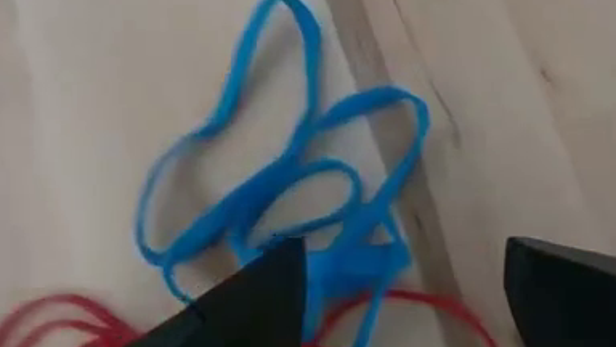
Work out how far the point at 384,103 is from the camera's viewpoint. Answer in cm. 13.4 centimeters or so.
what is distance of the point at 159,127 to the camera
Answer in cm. 14.8 centimeters from the camera.
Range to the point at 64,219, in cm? Maybe 15.2 centimeters.
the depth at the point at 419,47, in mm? About 133 millimeters from the camera.
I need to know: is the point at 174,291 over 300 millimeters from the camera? Nope
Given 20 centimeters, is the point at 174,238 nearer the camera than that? Yep
